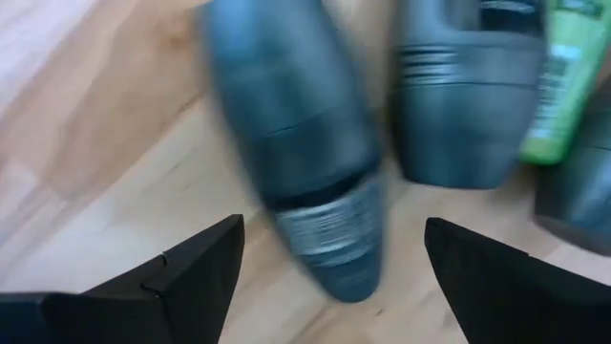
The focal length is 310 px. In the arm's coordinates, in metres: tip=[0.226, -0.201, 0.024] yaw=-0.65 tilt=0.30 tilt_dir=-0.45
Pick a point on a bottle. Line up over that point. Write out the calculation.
Bottle: pixel (470, 48)
Where the gripper would land: (336, 228)
Gap right in the image: about 0.031 m
Gap up in the image: about 0.059 m
Image right, in the arm's axes = (cos(yaw), sin(yaw)) = (cos(-0.65), sin(-0.65)) = (0.796, -0.605)
Image up, in the arm's axes = (-sin(yaw), cos(yaw)) = (0.605, 0.796)
Move = gap right * image right + gap up * image up = 0.031 * (0.796, -0.605) + 0.059 * (0.605, 0.796) = (0.060, 0.028) m
Target = tip + move = (0.226, -0.201) + (0.060, 0.028) = (0.286, -0.173) m
Distance to move = sqrt(0.060^2 + 0.028^2) = 0.066 m
Lined up to begin with (within 0.02 m)? 0.066 >= 0.02, so no
